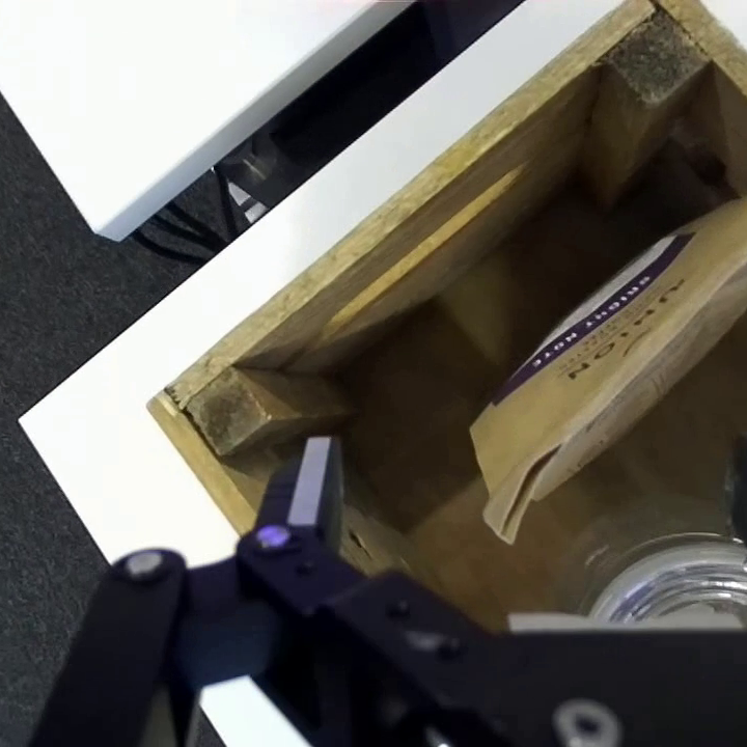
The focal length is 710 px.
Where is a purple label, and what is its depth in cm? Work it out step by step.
Position in the image: (583, 330)
Edges: (493, 402), (692, 236)
Span in the image = √((692 - 493)² + (402 - 236)²) = 259 px
Actual span ≈ 9.3 cm
Distance from the camera = focal length × actual span / span in the image = 710 × 9.3 / 259 = 25.5 cm
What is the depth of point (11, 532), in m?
1.26
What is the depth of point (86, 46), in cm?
39.4
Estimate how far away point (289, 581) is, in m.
0.10
